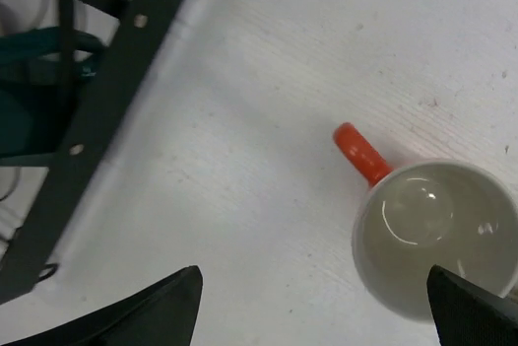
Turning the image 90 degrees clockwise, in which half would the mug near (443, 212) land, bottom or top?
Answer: bottom
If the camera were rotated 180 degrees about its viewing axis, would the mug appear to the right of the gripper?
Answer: no
